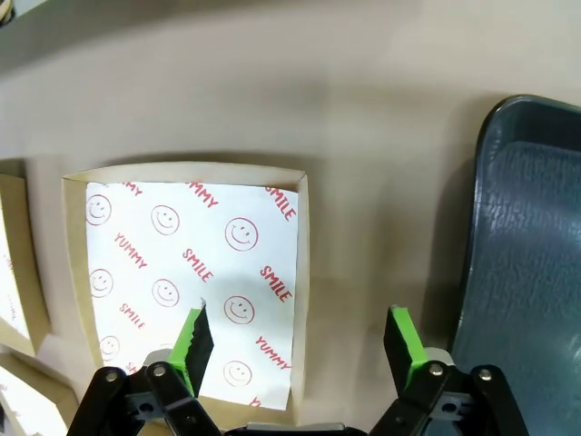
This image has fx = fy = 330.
What distance separates pixel [153, 64] from the box @ [182, 272]? Reply in plain English.
Pixel [153, 64] and the box @ [182, 272] sit about 11.9cm from each other.
Which one's further back, pixel [477, 157] or pixel [455, 225]? Reply in plain English.
Between pixel [455, 225] and pixel [477, 157], the one that lies farther from the camera is pixel [455, 225].
Which one is closer up, pixel [438, 234] or pixel [141, 302]? Reply in plain English.
Comparing pixel [438, 234] and pixel [141, 302], the smaller distance from the camera belongs to pixel [438, 234].
From the viewpoint of this shot, is the box @ [182, 272] under 14cm away? True or false?
false
Let me check the distance from pixel [141, 302] to pixel [438, 234]. Reply in plain English.
A string stretched from pixel [141, 302] to pixel [438, 234] would measure 17.6cm.
How far would I have to move to get from pixel [477, 157] to pixel [338, 132] in a straight line? Reply in plain English.
Taking depth into account, pixel [477, 157] and pixel [338, 132] are 6.6cm apart.
How much distance separates the camera from pixel [153, 64]? Reply in plain English.
Pixel [153, 64] lies at roughly 15.8cm from the camera.
